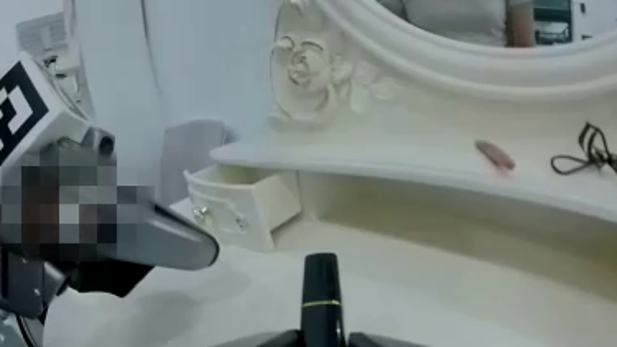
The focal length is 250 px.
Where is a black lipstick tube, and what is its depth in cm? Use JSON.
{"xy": [321, 313], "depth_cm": 11.3}
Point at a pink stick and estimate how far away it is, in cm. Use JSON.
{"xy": [494, 153], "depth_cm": 17.7}
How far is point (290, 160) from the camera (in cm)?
24.2
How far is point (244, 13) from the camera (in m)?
0.403
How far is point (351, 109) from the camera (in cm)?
31.7
